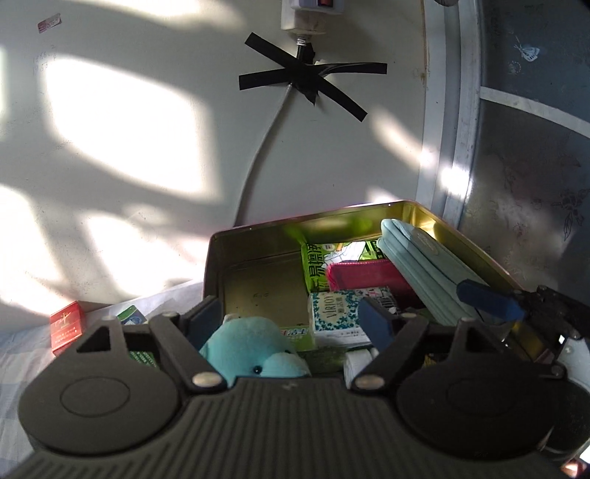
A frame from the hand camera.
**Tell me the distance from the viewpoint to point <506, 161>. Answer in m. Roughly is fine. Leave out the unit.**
0.35

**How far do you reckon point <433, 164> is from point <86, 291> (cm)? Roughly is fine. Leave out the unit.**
62

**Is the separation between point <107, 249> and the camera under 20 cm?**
No

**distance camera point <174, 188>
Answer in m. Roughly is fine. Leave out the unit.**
0.31

